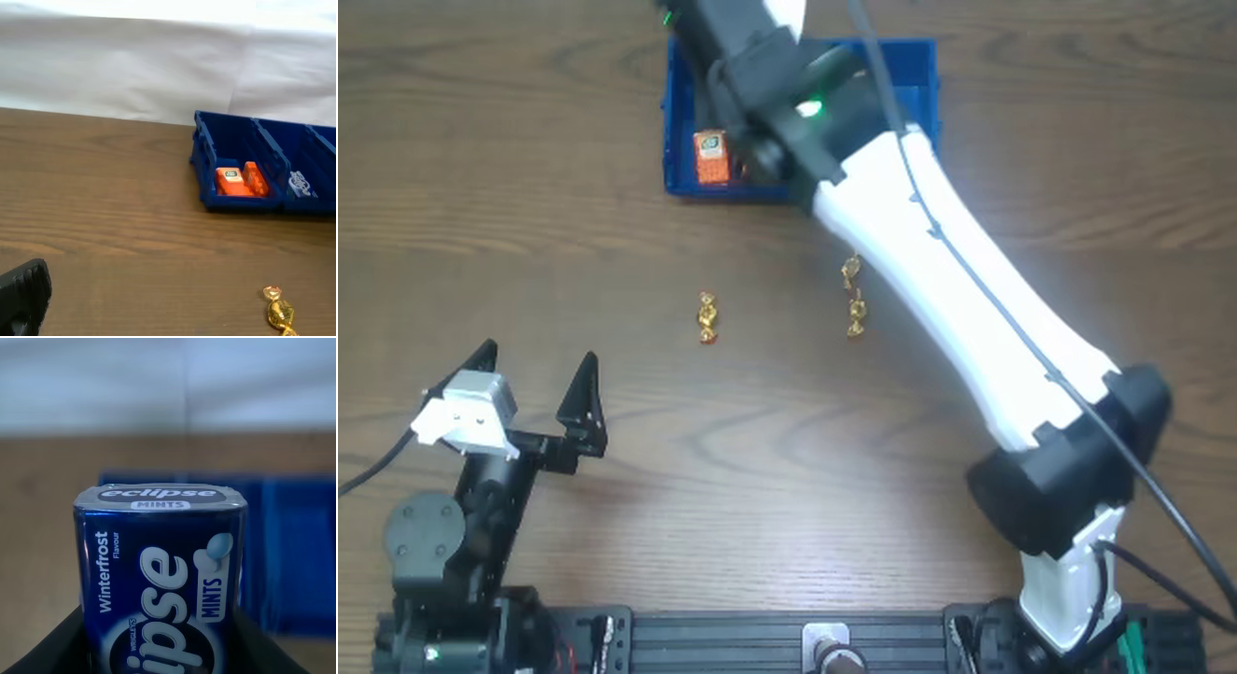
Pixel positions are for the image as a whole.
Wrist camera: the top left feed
The blue-and-white candy located at column 299, row 183: how far in front of the fingers, along the direction the hand points (centimeters)? 35.1 centimeters
On which side, left or right, of the fingers is the blue-and-white candy located at column 299, row 183? right
